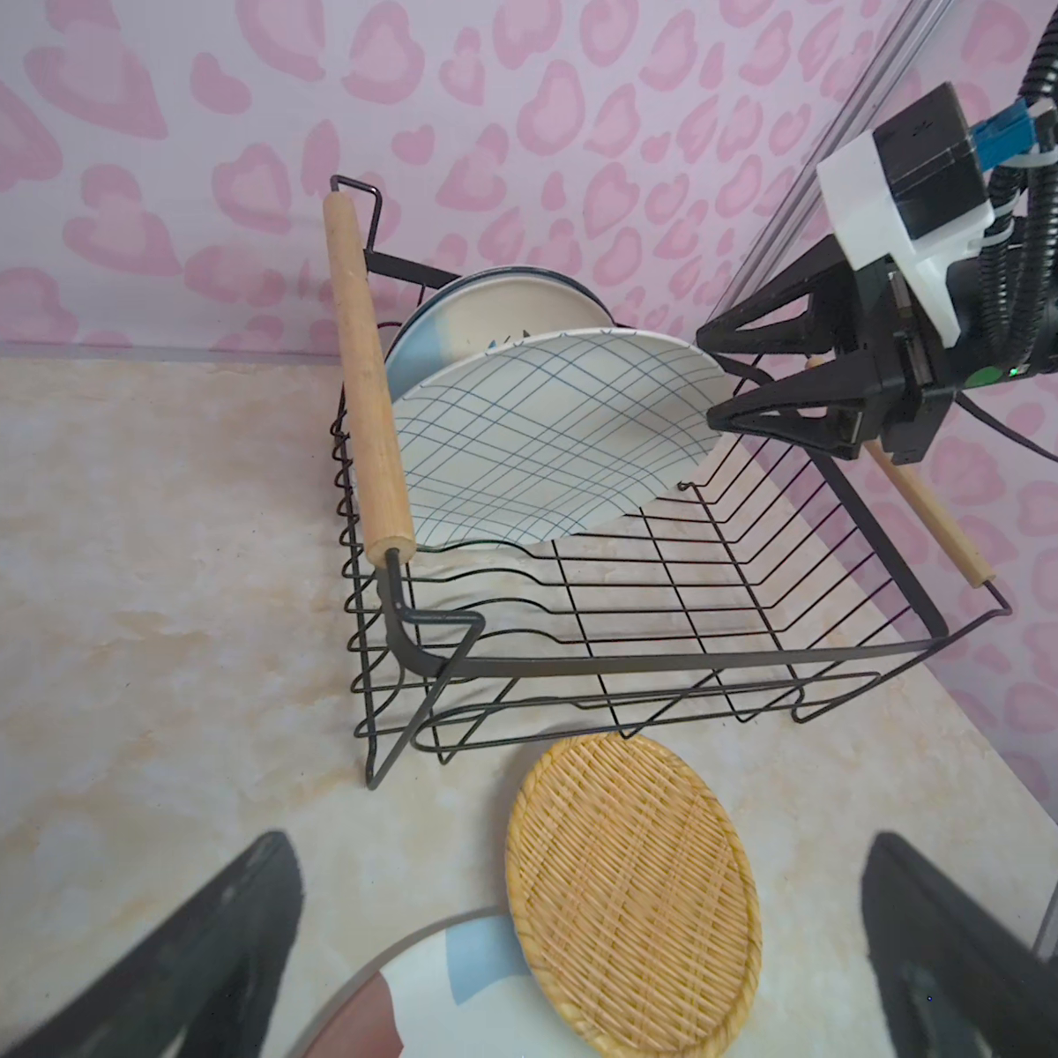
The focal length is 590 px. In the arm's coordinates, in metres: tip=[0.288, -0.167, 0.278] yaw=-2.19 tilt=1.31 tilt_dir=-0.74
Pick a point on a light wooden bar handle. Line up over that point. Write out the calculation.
Light wooden bar handle: pixel (382, 490)
Going straight down, the gripper lands: below the image
Error right in the image ≈ -0.044 m
Error up in the image ≈ 0.134 m
Image right, in the arm's axes = (cos(yaw), sin(yaw)) = (cos(-2.19), sin(-2.19)) = (-0.580, -0.814)
Image up, in the arm's axes = (-sin(yaw), cos(yaw)) = (0.814, -0.580)
Move = error right × image right + error up × image up = -0.044 × (-0.580, -0.814) + 0.134 × (0.814, -0.580) = (0.135, -0.042) m
Target = tip + move = (0.288, -0.167) + (0.135, -0.042) = (0.423, -0.209) m
Length of the move = √(0.135² + (-0.042)²) = 0.141 m
Already lined up (within 0.02 m)? 0.141 ≥ 0.02, so no
